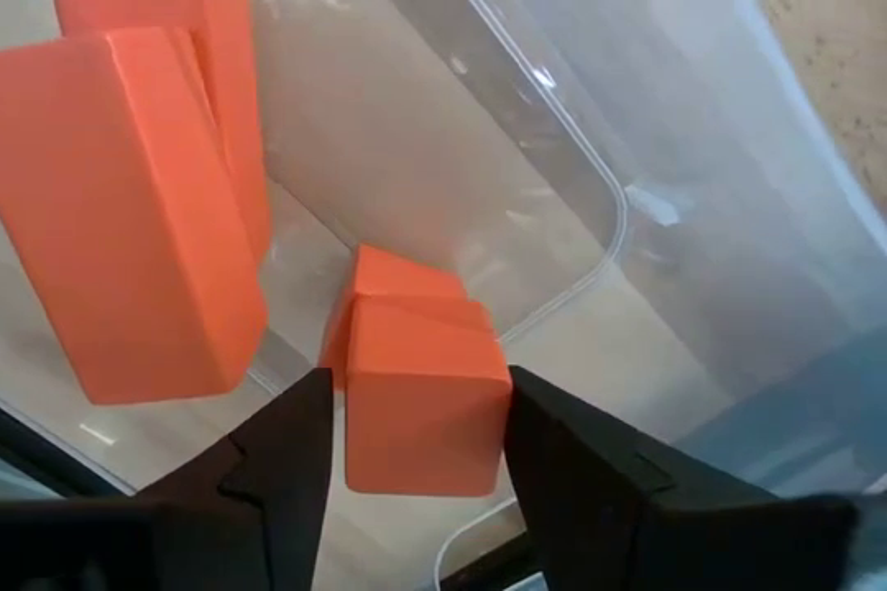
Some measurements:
How far to the left or right of where the gripper is pointing is the red-orange block seen at (x=78, y=114)?
[A] left: 52 mm
[B] right: 52 mm
=> A
Looking at the wrist camera feed, what's the up/down separation between the red-orange block seen at (x=78, y=114) and the gripper's pointing line?
[A] up: 54 mm
[B] down: 54 mm
=> A
Let me know the depth of the red-orange block seen at (x=78, y=114).
[A] 37 mm
[B] 74 mm
=> B
